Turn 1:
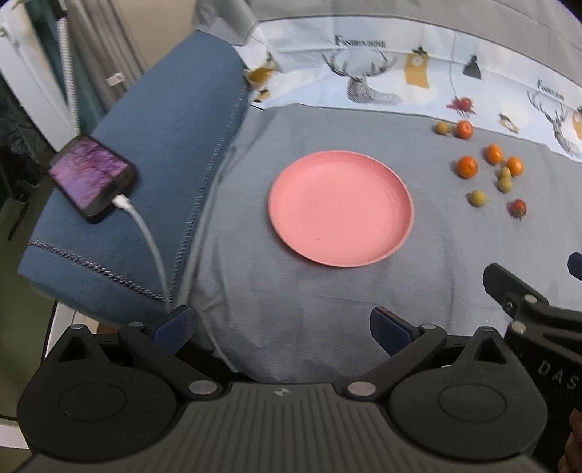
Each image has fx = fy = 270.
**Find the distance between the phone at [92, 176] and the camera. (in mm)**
Around 239 mm

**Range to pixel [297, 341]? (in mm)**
Around 303 mm

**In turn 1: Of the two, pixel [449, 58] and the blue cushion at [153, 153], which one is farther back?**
Pixel [449, 58]

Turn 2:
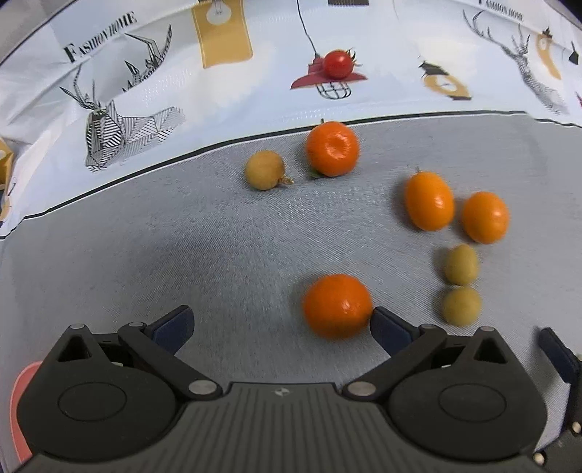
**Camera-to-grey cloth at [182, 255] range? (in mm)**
Around 187 mm

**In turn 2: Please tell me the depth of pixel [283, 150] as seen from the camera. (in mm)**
Around 212 mm

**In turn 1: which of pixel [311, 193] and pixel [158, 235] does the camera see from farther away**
Pixel [311, 193]

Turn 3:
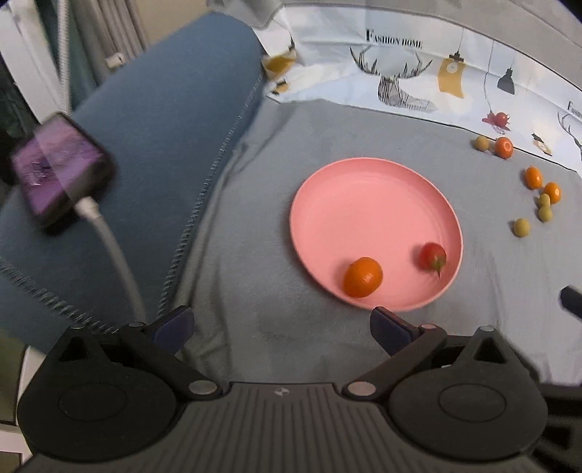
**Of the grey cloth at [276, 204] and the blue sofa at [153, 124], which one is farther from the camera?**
The grey cloth

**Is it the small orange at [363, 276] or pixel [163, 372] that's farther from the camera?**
The small orange at [363, 276]

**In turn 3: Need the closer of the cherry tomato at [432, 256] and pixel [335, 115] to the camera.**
The cherry tomato at [432, 256]

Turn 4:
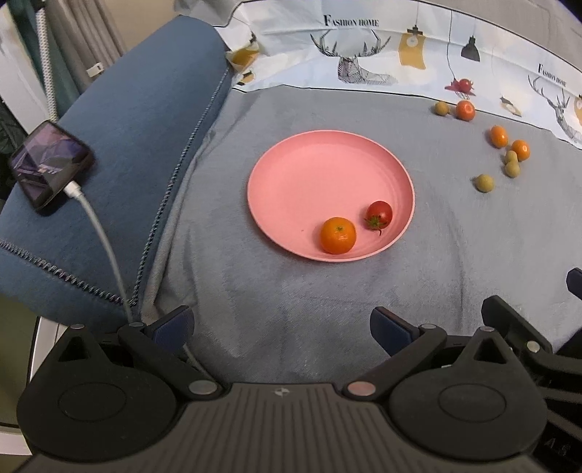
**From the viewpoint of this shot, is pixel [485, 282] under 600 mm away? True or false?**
True

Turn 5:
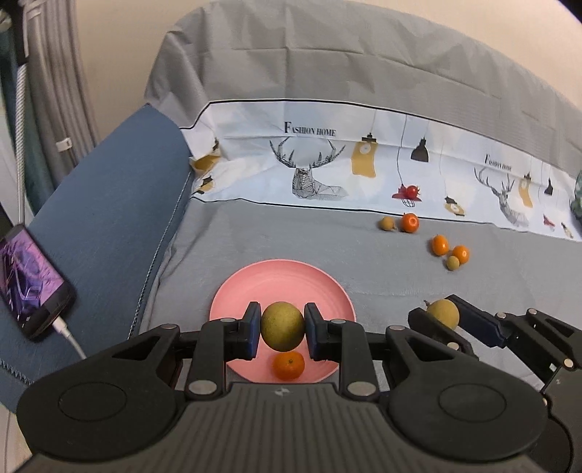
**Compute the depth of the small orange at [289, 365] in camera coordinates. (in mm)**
Around 302 mm

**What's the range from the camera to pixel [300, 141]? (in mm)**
Around 623 mm

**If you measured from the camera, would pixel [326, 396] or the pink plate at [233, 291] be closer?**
Pixel [326, 396]

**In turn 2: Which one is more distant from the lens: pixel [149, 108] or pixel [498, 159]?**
Pixel [149, 108]

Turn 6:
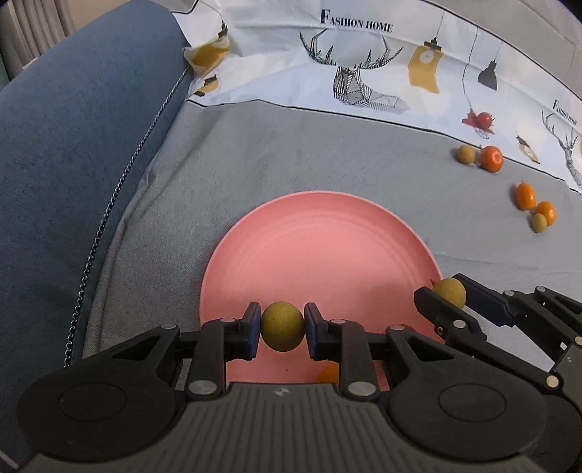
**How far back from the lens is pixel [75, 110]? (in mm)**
Around 152 mm

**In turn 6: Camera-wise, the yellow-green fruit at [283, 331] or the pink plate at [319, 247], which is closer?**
The yellow-green fruit

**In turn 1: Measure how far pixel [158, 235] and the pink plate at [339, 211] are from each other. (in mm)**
Around 242 mm

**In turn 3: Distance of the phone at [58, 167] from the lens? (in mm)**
Around 155 mm

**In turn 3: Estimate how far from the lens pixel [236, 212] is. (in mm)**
Around 317 mm

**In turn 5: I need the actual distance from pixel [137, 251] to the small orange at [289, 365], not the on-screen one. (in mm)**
Around 255 mm

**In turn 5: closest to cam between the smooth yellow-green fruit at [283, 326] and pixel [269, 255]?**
The smooth yellow-green fruit at [283, 326]

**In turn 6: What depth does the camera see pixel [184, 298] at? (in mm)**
Around 205 mm

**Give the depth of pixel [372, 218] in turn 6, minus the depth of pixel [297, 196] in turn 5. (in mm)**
-338 mm

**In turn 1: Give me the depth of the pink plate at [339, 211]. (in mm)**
Around 377 mm

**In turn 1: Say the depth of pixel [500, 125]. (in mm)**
Around 446 mm

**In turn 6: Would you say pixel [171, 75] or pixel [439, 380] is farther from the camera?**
Pixel [171, 75]

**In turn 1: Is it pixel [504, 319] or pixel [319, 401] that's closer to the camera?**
Pixel [319, 401]

